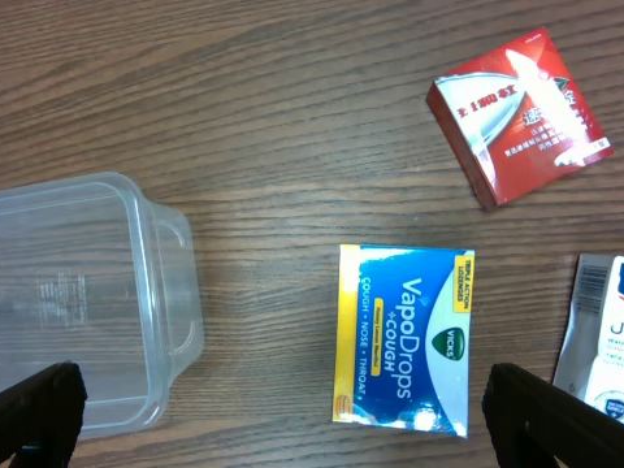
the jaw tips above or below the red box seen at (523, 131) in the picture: below
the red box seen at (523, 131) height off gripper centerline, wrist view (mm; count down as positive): -22
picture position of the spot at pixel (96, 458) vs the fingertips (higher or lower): lower
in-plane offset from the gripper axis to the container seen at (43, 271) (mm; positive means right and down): [-187, 95]
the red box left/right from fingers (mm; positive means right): 145
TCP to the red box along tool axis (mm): 183
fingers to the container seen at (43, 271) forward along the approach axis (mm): 216
